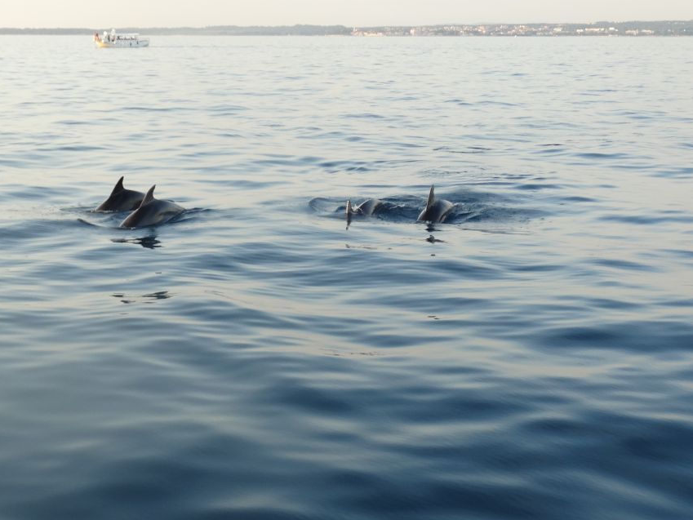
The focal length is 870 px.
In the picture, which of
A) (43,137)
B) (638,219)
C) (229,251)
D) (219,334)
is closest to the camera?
(219,334)

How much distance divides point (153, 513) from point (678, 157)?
23.2 m

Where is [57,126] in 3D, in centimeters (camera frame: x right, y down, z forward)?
(-1090, -502, 3300)

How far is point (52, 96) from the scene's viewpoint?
153 ft

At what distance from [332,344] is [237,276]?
362 centimetres

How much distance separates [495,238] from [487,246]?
788 mm

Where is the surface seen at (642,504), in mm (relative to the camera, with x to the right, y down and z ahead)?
(1999, 1647, 5903)

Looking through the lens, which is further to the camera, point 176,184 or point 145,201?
point 176,184

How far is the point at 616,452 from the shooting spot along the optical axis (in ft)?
22.1

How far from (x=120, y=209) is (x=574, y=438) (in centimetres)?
1213

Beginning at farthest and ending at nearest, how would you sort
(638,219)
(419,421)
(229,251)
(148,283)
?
(638,219)
(229,251)
(148,283)
(419,421)

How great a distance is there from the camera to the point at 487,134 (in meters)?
32.7

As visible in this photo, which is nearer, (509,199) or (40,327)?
(40,327)

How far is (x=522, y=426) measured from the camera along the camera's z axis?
719 cm

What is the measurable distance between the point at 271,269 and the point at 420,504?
755 centimetres

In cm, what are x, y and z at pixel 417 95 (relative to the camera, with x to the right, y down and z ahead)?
(399, -922, 4918)

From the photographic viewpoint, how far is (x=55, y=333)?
9641mm

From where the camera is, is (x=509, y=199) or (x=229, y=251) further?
(x=509, y=199)

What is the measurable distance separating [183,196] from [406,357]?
1163 centimetres

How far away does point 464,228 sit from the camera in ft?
54.1

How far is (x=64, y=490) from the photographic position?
19.4ft

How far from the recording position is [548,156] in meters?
26.4

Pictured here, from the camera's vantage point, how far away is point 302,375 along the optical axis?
8297 mm
